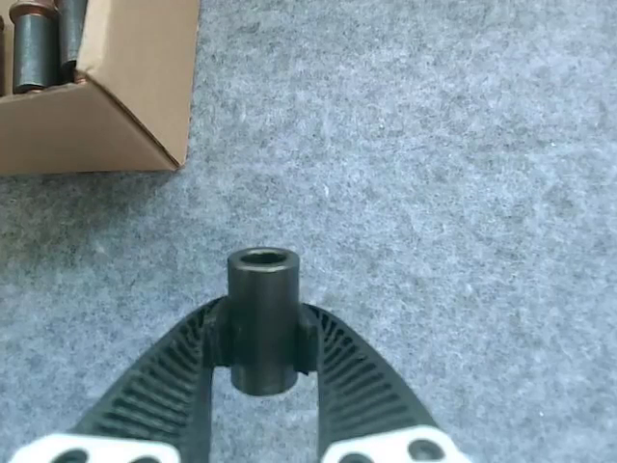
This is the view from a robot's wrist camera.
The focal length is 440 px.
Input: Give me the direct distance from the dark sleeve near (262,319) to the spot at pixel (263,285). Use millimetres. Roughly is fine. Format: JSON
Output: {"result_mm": 9}
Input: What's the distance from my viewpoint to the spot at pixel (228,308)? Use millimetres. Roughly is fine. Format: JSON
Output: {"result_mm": 113}
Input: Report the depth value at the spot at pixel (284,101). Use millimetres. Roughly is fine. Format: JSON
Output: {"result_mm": 178}
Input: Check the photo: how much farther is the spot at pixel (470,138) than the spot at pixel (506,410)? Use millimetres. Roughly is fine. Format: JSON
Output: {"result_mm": 22}
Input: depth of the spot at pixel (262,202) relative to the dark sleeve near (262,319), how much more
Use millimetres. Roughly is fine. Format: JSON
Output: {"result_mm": 61}
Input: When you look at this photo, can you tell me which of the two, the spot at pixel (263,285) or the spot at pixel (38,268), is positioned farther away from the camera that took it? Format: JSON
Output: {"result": "spot at pixel (38,268)"}
